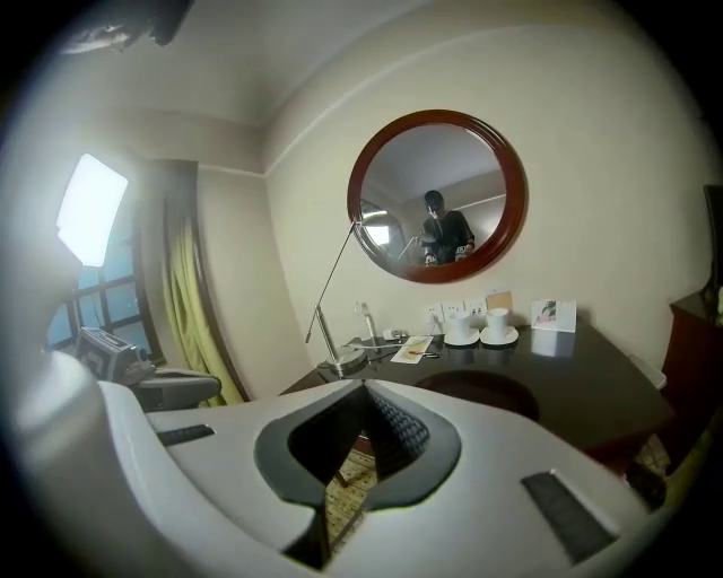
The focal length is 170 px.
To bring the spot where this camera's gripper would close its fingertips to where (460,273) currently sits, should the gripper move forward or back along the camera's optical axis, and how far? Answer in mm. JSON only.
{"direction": "forward", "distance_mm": 529}

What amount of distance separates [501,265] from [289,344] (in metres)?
1.400

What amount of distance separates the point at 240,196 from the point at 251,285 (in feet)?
2.332

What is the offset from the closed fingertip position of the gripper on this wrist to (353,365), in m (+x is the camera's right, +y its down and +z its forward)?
(-0.019, 0.244, 0.571)

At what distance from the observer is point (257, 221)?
1.170 m

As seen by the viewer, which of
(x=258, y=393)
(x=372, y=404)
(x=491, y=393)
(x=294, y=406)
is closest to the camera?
(x=294, y=406)

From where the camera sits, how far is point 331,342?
2.401 ft

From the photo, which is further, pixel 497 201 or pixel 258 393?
pixel 258 393

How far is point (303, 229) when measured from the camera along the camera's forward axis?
1.094 meters

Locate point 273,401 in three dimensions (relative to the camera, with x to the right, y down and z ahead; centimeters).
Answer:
(-4.2, 5.3, 7.0)

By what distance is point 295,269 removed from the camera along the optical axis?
4.001 ft

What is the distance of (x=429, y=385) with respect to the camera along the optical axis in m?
0.443

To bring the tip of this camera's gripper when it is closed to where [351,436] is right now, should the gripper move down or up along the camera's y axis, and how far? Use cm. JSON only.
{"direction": "down", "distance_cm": 3.2}

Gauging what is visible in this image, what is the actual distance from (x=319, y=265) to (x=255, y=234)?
0.604 meters

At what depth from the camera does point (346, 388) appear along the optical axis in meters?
0.095

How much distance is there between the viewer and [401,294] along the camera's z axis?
816 millimetres

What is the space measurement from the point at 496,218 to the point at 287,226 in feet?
4.160

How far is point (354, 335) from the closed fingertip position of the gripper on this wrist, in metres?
0.959

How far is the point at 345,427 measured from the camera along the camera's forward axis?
0.265 feet

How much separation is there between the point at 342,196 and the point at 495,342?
0.987m

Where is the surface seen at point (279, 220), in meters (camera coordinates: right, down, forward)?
(-0.629, -0.578, 1.216)

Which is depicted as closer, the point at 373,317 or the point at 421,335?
the point at 421,335

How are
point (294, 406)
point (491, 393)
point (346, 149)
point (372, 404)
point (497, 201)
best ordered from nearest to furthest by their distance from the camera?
point (294, 406) → point (372, 404) → point (491, 393) → point (497, 201) → point (346, 149)

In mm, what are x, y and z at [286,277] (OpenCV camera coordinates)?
(-584, -133, 1302)

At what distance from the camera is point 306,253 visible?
1122 millimetres

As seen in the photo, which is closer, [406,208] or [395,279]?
[406,208]

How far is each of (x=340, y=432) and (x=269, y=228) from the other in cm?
151.0
